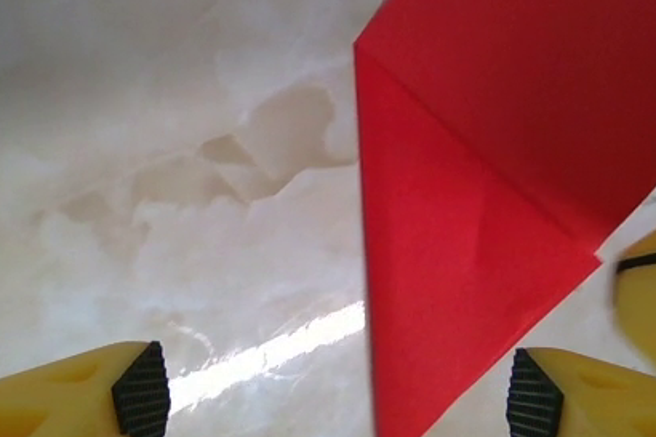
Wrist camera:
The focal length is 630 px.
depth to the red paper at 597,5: 0.189 m.
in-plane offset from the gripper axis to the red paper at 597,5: Right by 0.078 m / up by 0.027 m.
